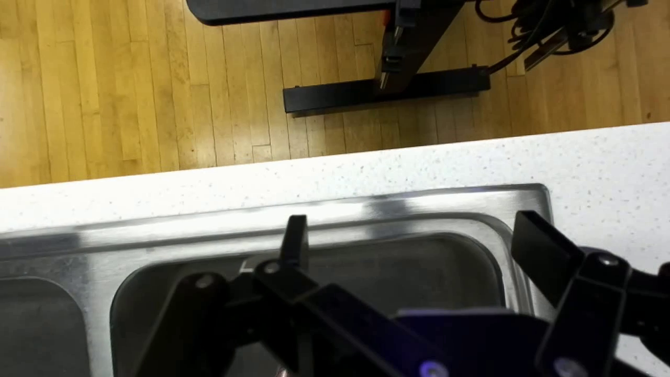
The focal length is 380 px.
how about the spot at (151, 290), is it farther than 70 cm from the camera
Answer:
Nope
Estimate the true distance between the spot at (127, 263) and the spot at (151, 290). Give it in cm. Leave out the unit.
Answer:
3.4
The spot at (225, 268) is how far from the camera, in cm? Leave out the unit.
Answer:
33.9
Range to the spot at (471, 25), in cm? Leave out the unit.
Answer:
124.2
